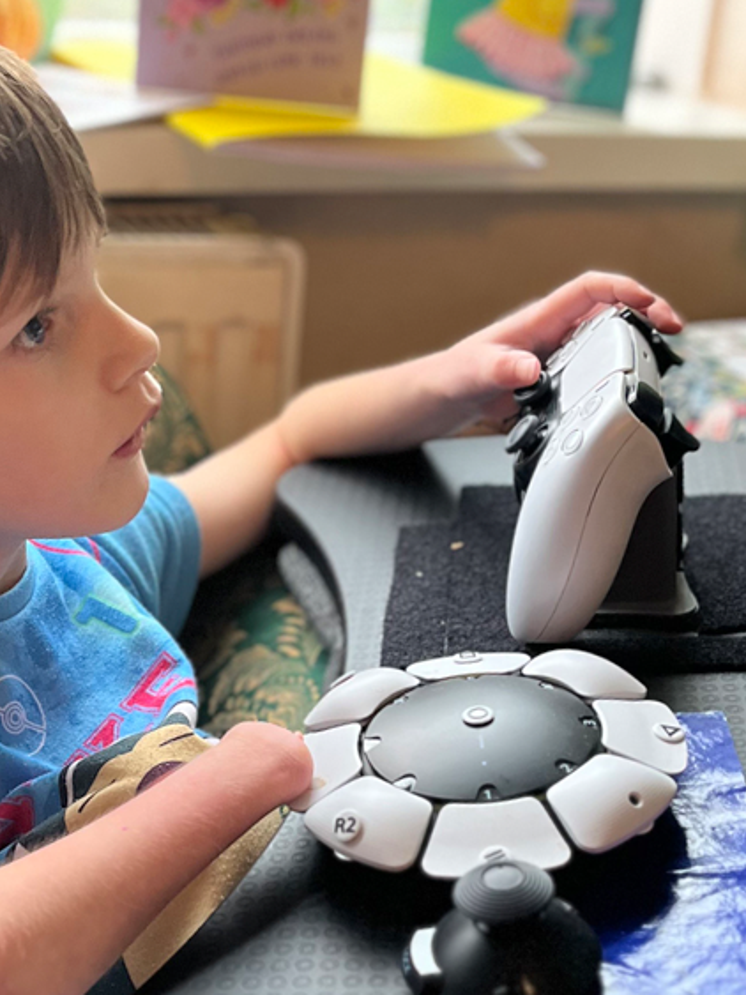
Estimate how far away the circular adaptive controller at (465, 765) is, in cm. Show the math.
Edge pixels: (313, 770), (687, 760)
True size: about 15.6 cm
Size in pixels = sqrt((687 - 313)^2 + (770 - 760)^2) = 374 px
Focal length: about 1490 px
Distance from the camera = focal length * true size / size in pixels = 1490 * 15.6 / 374 = 62.1 cm
